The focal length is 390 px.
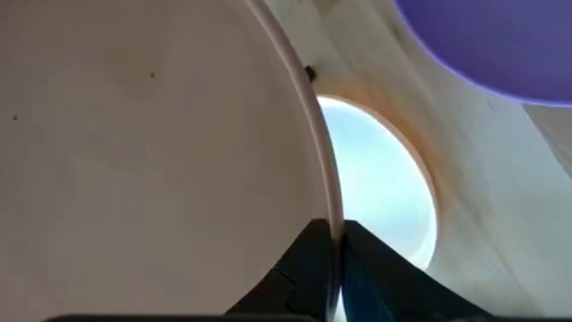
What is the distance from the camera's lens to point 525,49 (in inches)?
8.01

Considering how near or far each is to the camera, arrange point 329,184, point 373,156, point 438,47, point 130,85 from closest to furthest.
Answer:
point 329,184, point 130,85, point 438,47, point 373,156

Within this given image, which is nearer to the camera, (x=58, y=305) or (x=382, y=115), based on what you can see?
(x=58, y=305)

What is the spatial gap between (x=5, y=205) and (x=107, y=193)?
4.8 centimetres

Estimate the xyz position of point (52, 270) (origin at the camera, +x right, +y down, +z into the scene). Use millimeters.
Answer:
(-92, 43, 156)

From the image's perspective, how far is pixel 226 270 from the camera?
13.0 centimetres

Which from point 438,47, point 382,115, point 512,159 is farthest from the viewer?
point 382,115

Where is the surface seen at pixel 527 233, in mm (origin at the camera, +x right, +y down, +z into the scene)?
(163, 48, 254)

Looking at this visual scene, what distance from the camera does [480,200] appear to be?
0.879 ft

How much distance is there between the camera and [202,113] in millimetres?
119

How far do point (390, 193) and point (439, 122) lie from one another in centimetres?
7.7

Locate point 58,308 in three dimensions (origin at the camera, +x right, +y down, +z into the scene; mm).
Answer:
(-91, 59, 157)

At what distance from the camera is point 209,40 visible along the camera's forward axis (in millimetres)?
110

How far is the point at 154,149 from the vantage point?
5.20 inches

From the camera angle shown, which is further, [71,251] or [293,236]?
[71,251]

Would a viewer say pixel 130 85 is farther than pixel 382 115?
No

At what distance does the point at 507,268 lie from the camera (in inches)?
10.77

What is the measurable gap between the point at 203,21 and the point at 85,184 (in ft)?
0.26

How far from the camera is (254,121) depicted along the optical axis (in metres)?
0.11

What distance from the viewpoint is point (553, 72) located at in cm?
19.4

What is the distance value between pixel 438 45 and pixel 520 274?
0.569 feet

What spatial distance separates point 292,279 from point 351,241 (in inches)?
0.92
